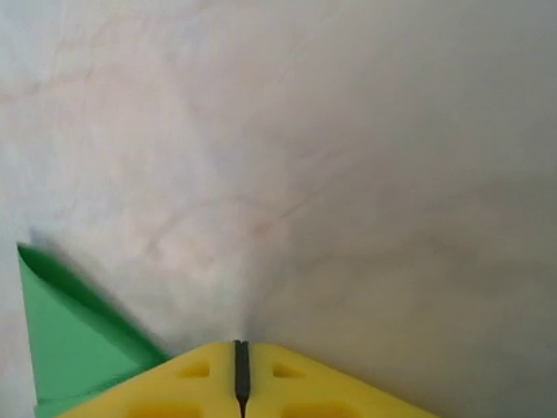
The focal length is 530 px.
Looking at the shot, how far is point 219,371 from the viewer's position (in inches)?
3.15

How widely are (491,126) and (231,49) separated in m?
0.038

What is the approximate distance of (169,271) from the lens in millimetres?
105

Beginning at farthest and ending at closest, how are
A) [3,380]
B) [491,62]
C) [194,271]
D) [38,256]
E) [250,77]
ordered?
1. [3,380]
2. [38,256]
3. [194,271]
4. [250,77]
5. [491,62]

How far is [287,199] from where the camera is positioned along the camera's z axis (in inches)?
3.14

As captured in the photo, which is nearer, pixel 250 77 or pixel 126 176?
pixel 250 77

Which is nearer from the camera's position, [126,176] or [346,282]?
[346,282]

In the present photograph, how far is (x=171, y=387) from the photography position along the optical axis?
7.5 cm

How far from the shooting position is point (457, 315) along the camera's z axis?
2.69 inches

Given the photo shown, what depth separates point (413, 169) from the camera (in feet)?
0.215

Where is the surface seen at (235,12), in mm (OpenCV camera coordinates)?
(-6, -28, 74)

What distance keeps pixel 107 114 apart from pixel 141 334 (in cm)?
5.0

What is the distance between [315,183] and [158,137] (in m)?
0.034

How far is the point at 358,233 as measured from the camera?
0.241 ft

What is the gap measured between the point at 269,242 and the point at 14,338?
5.18 inches

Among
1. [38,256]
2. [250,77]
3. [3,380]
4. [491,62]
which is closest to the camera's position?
[491,62]

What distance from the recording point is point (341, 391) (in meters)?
0.074

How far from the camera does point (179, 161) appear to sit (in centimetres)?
9.3

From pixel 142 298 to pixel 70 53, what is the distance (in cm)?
5.4

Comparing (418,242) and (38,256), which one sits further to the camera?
(38,256)

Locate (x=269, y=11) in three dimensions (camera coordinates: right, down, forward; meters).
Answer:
(-0.001, -0.027, 0.071)

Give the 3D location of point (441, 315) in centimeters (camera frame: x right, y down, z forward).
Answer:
(2.0, 1.3, 7.0)

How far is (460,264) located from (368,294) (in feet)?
0.048
